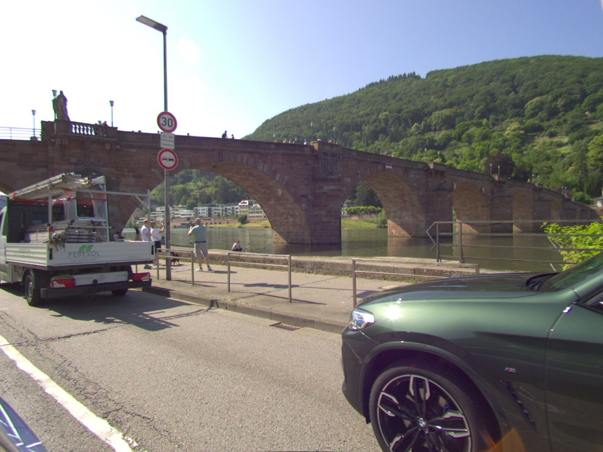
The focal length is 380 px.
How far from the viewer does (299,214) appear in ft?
155

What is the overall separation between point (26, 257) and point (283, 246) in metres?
43.6

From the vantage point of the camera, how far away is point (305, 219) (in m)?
46.9

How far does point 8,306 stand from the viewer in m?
8.01

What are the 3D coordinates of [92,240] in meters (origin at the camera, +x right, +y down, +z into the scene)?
(-4.14, 0.28, 7.46)

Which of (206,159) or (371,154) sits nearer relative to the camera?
(206,159)

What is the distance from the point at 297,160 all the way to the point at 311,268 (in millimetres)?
36074

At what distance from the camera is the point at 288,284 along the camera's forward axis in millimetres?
9271

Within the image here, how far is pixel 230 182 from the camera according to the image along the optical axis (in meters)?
48.6

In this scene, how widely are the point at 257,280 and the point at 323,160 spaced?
131ft

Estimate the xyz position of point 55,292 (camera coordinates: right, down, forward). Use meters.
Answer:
(-5.17, 1.37, 7.90)

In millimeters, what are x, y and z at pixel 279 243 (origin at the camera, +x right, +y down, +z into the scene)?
(-3074, 2415, 52008)

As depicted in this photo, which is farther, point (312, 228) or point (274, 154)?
point (312, 228)

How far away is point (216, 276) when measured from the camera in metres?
11.4

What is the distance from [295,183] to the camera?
45.7 meters

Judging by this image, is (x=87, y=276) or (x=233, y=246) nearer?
(x=87, y=276)

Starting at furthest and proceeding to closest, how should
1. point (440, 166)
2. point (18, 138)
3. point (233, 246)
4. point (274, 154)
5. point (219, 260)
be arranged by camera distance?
point (440, 166)
point (274, 154)
point (18, 138)
point (233, 246)
point (219, 260)

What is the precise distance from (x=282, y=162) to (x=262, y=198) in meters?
7.01

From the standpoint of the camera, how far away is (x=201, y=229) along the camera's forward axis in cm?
1231

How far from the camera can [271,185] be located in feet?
149

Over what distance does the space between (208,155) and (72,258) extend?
32.3 meters

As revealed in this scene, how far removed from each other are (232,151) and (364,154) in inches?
866

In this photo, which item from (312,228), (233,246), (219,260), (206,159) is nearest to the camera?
(219,260)
